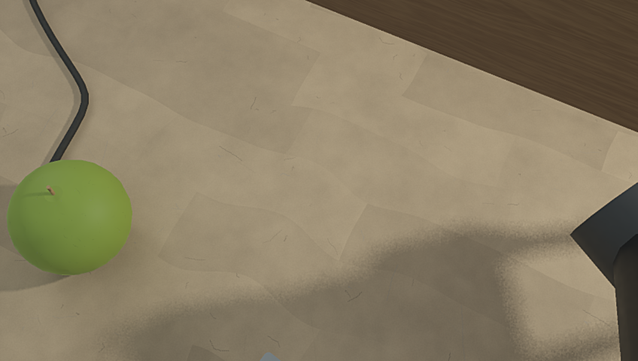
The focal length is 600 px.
For the spot at (625, 194) and the spot at (395, 20), whose distance to the camera is larger?
Answer:
Between the spot at (395, 20) and the spot at (625, 194), the one that lies farther from the camera is the spot at (395, 20).
How far back from the lens is the spot at (118, 248)? [centimetres]
Answer:
The spot at (118, 248) is at a depth of 43.1cm.
What's the camera depth reading for the spot at (624, 283)? [centimetres]
Answer:
The depth at the spot at (624, 283) is 25.5cm.
What's the z-distance of the spot at (34, 204) from the camera? [centimetres]
Answer:
Relative to the camera, the spot at (34, 204) sits at a depth of 39.7cm.
Which is closer to the camera if you compare the spot at (140, 172) and the spot at (53, 167)?
Answer:
Between the spot at (140, 172) and the spot at (53, 167), the one closer to the camera is the spot at (53, 167).
Any idea how far the spot at (395, 20) is from the spot at (624, 283)? [centimetres]
Answer:
The estimated distance from the spot at (624, 283) to the spot at (395, 20) is 60.5cm.
